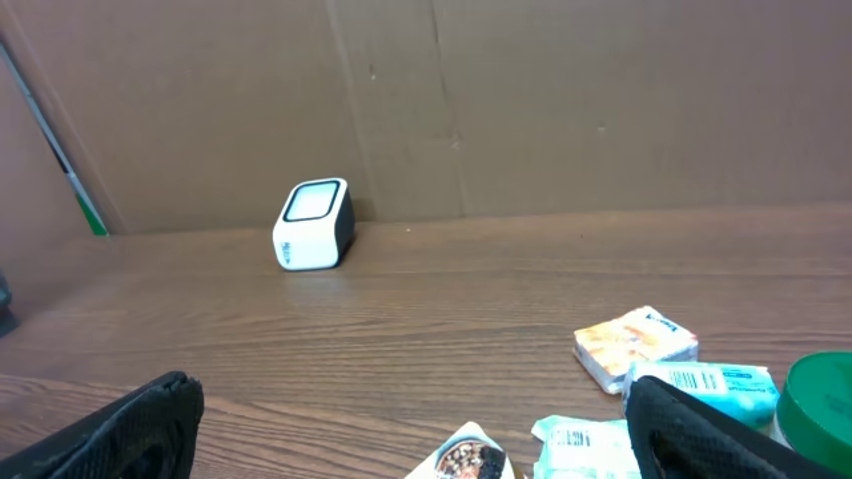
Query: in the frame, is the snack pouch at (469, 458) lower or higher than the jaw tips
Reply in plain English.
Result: The snack pouch at (469, 458) is lower in the frame.
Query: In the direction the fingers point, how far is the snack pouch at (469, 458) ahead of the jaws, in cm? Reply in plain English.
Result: For the fingertips to be even with the snack pouch at (469, 458), the arm must advance 10.1cm.
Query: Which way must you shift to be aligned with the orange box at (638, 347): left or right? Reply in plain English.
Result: Relative to the gripper, the orange box at (638, 347) is on the right.
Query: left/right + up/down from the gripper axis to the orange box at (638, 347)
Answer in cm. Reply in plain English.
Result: Aligning the claw with the orange box at (638, 347) in the tool frame takes 15.8cm right and 13.4cm down.
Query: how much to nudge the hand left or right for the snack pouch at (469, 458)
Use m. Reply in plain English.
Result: The horizontal offset in the image from the tool tip to the snack pouch at (469, 458) is 0.027m right.
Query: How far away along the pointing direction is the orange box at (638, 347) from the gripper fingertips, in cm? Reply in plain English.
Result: The orange box at (638, 347) lies ahead of the gripper tips, along the gripper axis, by 18.4cm.
